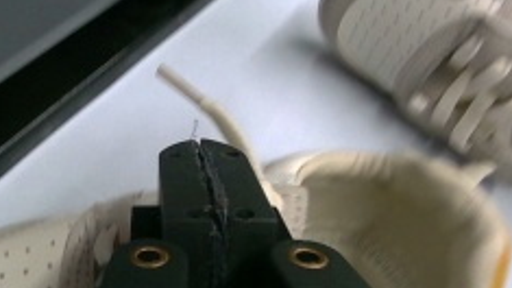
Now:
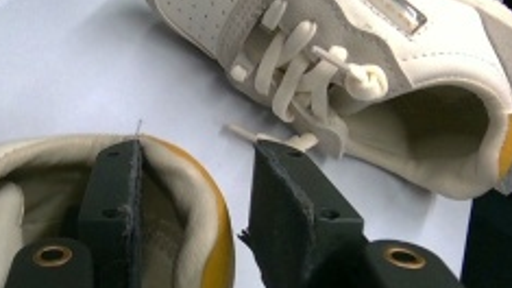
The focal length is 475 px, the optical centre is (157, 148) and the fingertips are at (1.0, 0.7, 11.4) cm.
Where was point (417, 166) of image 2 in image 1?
out of view
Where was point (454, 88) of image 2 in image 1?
out of view
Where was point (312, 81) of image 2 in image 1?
[501, 115]
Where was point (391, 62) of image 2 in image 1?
out of view
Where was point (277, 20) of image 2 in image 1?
[468, 59]
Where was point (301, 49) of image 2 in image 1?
[492, 85]
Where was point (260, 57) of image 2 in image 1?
[442, 91]
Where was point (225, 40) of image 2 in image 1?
[406, 74]
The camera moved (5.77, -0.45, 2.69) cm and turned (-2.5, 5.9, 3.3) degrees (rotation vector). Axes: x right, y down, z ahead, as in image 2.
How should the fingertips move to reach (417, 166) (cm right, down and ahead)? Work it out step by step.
In image 1: out of view, so can't triangulate
Estimated depth ~ 18.6 cm
Right of the camera = (x - centre x) * depth / focal length = (417 - 157) * 18.6 / 475 = 10.2 cm
Down from the camera = (y - centre y) * depth / focal length = (166 - 148) * 18.6 / 475 = 0.7 cm
From the fingertips = (right, down, depth) - fingertips = (10.2, 0.7, 18.6) - (1.0, 0.7, 11.4) = (9.2, 0.0, 7.2) cm
Between the fingers? no
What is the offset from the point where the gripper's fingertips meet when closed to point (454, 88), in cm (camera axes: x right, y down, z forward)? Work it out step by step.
In image 1: out of view, so can't triangulate
Estimated depth ~ 17.6 cm
Right of the camera = (x - centre x) * depth / focal length = (454 - 157) * 17.6 / 475 = 11.0 cm
Down from the camera = (y - centre y) * depth / focal length = (88 - 148) * 17.6 / 475 = -2.2 cm
From the fingertips = (right, down, depth) - fingertips = (11.0, -2.2, 17.6) - (1.0, 0.7, 11.4) = (10.0, -2.9, 6.2) cm
Between the fingers? no
